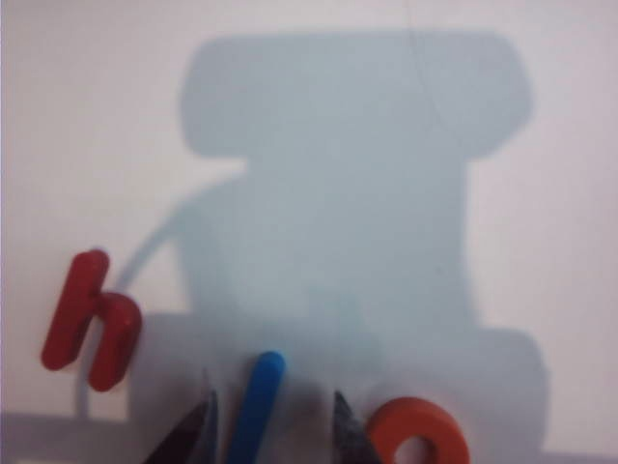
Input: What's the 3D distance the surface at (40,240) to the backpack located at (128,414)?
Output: No backpack in view, so I can't say.
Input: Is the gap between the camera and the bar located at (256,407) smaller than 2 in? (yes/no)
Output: no
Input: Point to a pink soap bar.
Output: There isn't a pink soap bar in this view.
